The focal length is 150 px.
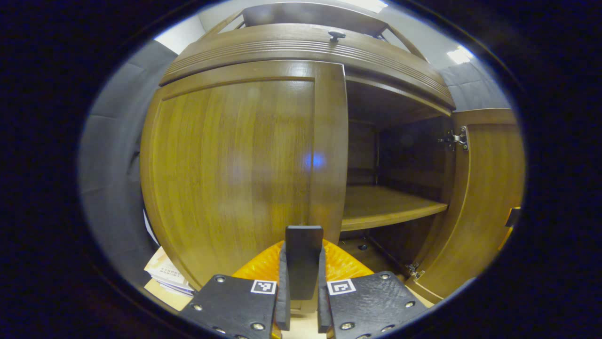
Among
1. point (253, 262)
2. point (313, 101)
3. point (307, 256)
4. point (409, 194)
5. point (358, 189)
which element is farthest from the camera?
point (358, 189)

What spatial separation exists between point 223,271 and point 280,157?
8.41 inches

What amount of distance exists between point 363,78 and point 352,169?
16.87 inches

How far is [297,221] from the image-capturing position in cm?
15.6

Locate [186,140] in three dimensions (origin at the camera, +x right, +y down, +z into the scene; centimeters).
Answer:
(-13.5, -4.3, 13.8)

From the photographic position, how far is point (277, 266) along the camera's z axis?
9.3cm

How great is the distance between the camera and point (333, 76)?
0.452 ft

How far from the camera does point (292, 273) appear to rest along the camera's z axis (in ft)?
0.38

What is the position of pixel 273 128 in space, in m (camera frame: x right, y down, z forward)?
(-0.027, -0.050, 0.145)

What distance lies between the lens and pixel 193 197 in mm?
146

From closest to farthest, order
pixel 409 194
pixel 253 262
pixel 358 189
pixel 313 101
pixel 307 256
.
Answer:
pixel 253 262
pixel 307 256
pixel 313 101
pixel 409 194
pixel 358 189

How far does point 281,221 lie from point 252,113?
0.449 ft

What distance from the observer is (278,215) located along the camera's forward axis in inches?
6.11

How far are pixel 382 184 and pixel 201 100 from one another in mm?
577

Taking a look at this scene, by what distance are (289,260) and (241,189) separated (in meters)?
0.10

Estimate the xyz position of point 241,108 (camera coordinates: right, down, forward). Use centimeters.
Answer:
(-6.3, -7.8, 14.0)

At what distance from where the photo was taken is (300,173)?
152mm

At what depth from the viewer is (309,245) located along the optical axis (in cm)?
12.0

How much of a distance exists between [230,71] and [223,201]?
0.18 m

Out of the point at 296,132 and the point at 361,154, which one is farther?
the point at 361,154

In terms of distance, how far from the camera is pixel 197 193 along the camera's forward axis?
14.6 cm

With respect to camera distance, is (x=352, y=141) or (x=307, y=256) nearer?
(x=307, y=256)
